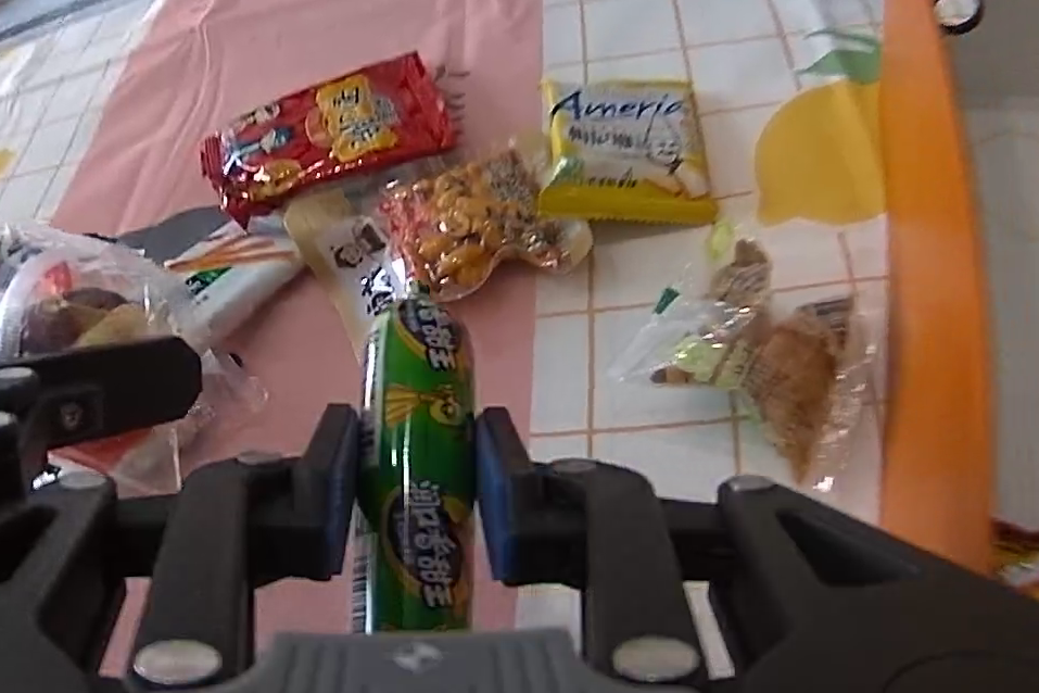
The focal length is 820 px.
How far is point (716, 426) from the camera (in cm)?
25.5
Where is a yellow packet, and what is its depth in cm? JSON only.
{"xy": [626, 142], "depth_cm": 31.9}
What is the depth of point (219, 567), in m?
0.07
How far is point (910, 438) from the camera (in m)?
0.19
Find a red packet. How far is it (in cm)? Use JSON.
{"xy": [374, 117], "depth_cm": 38.0}
